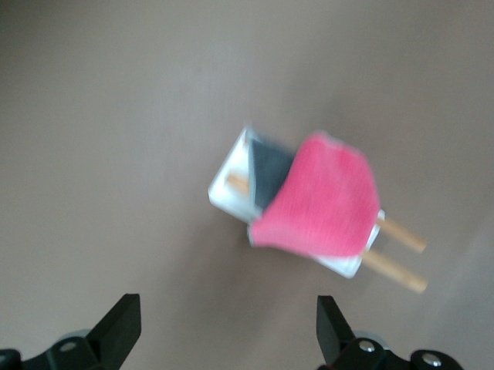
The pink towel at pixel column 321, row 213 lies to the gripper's right.
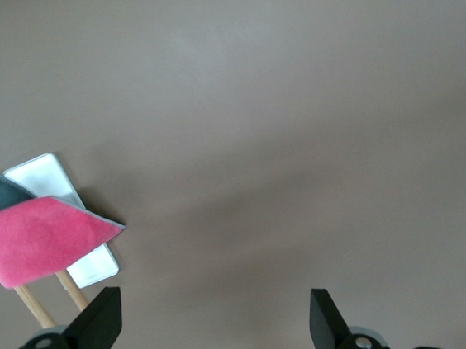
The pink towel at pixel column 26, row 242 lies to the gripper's left.
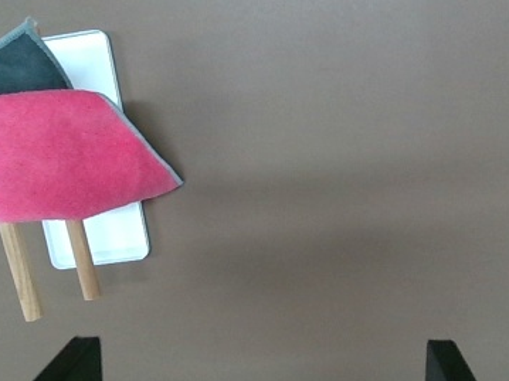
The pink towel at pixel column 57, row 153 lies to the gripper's left.
